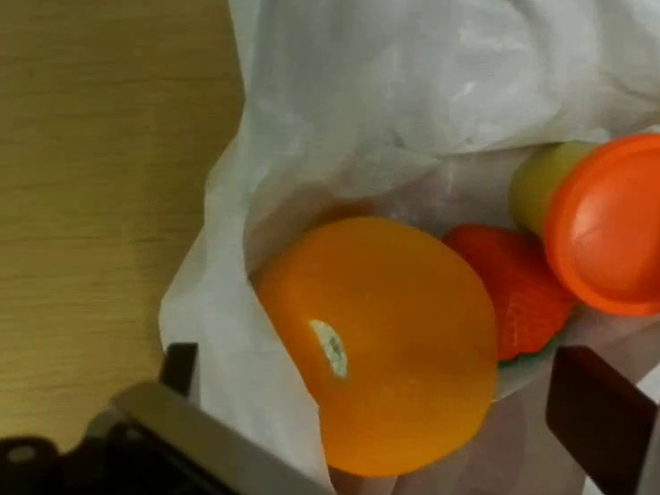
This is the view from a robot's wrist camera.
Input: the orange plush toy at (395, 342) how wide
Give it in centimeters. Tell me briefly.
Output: Probably around 5.9cm.
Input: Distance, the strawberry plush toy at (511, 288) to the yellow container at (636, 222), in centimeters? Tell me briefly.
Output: Approximately 4.0cm.
